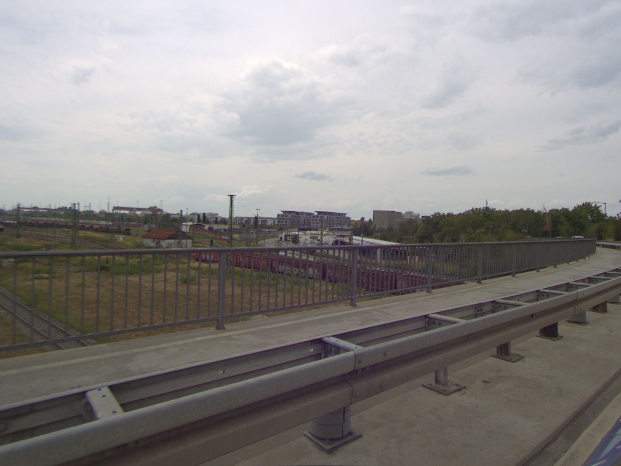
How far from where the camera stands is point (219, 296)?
49.7 metres

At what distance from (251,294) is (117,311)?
16.5 m

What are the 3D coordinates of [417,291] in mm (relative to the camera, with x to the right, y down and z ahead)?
(2244, 1163, 7982)

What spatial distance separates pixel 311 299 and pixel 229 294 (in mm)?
11023

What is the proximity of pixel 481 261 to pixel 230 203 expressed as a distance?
62425mm

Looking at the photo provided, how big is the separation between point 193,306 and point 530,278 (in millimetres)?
38814

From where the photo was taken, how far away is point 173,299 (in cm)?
4688

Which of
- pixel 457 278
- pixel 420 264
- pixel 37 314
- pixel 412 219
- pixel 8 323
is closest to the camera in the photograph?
pixel 420 264

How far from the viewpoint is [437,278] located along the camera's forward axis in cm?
809

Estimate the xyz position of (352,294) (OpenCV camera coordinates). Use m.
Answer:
(5.88, 8.23, 53.08)

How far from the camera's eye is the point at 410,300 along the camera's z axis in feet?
159

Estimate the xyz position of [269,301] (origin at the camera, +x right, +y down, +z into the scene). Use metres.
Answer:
(-5.04, 8.05, 47.60)

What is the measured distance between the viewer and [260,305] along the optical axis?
4547 cm

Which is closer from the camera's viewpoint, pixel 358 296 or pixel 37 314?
pixel 37 314

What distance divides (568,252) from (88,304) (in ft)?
148

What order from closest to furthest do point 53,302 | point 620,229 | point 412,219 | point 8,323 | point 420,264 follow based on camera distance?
point 420,264 → point 8,323 → point 53,302 → point 412,219 → point 620,229

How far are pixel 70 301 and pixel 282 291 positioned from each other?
24.9 metres

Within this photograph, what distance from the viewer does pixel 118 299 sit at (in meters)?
46.9

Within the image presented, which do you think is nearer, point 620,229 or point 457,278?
point 457,278

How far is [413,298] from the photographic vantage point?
157ft

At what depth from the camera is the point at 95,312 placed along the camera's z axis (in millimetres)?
39873

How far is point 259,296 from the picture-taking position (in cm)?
5042

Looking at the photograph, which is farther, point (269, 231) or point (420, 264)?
point (269, 231)
